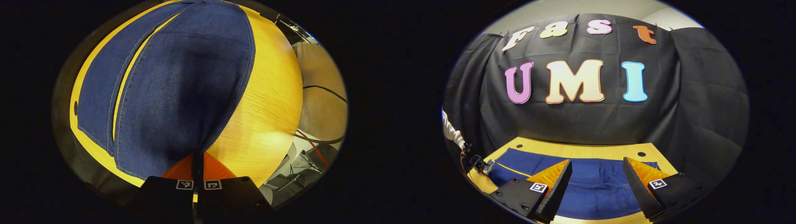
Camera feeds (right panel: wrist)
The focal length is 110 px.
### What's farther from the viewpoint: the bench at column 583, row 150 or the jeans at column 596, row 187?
The bench

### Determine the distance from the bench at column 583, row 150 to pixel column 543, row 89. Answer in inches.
About 21.4 inches

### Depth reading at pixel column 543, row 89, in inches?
About 23.9 inches

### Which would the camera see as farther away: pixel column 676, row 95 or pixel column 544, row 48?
Pixel column 676, row 95

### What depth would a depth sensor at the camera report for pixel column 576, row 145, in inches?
About 28.6 inches

